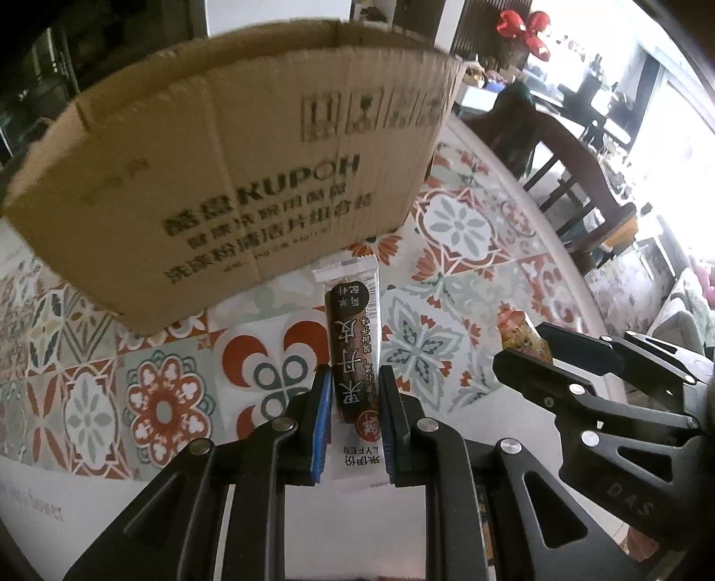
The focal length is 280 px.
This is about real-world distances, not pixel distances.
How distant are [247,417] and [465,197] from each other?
28.0cm

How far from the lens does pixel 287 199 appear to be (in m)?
0.13

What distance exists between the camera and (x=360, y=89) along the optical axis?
88mm

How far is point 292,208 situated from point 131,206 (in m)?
0.08

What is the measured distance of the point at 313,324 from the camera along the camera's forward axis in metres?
0.18

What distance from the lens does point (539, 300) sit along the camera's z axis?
0.703 ft

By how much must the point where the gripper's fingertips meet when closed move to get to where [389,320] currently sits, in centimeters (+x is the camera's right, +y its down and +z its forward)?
(2.4, -2.3, 6.0)

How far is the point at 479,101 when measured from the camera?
1.53 metres

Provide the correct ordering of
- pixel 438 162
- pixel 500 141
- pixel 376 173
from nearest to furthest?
pixel 376 173
pixel 438 162
pixel 500 141

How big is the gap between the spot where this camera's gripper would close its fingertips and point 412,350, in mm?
66

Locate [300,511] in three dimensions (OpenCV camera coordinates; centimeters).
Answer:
(-3.3, 12.6, 13.1)

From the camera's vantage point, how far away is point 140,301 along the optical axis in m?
0.12

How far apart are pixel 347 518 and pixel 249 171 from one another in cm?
19.5

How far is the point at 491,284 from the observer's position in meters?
0.21

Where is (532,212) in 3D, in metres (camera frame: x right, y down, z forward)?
(0.213, -0.110, 0.266)

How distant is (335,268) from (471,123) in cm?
51.4

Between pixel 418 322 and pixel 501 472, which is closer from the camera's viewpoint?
pixel 501 472

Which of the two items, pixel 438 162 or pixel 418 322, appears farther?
pixel 438 162

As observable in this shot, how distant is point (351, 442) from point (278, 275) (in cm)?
13.1

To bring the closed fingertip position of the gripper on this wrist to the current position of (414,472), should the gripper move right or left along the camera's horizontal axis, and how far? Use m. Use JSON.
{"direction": "right", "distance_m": 0.017}

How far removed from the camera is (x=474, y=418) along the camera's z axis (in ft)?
0.55

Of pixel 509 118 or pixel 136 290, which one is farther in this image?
pixel 509 118

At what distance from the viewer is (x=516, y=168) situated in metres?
0.47

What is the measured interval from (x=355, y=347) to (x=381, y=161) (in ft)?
0.33

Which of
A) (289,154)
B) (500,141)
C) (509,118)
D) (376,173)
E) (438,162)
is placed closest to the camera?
(289,154)

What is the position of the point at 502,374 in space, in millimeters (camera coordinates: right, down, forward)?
(73, 35, 119)

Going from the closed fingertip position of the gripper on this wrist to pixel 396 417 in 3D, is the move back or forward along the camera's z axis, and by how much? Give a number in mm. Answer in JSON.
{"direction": "back", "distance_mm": 43}
